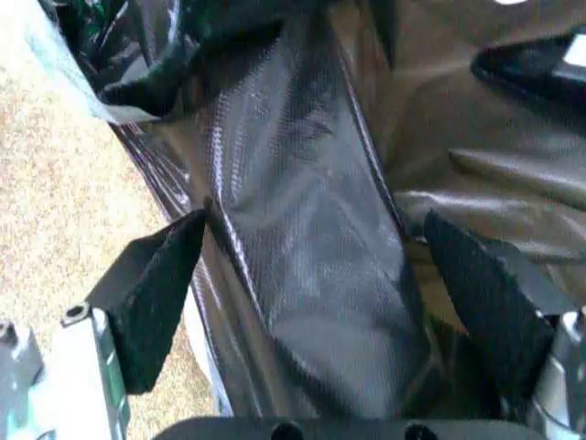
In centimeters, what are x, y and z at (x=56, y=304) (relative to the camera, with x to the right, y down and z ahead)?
(-21.3, 5.6, 26.7)

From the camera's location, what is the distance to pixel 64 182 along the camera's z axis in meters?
0.296

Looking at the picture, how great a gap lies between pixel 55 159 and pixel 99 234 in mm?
73

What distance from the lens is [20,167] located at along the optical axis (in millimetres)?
283

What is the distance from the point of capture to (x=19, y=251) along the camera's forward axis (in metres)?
0.265

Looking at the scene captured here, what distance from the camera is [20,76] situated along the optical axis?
304 millimetres

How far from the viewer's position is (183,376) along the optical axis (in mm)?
296

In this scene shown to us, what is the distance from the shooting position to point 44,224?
0.916 ft

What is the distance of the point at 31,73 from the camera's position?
309 mm

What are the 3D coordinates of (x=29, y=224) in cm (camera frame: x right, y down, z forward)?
(-24.4, 0.1, 27.4)

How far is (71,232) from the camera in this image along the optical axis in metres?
0.287

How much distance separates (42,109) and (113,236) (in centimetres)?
12.5

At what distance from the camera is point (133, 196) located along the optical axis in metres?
0.322

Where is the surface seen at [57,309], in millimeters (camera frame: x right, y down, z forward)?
(-212, 59, 266)
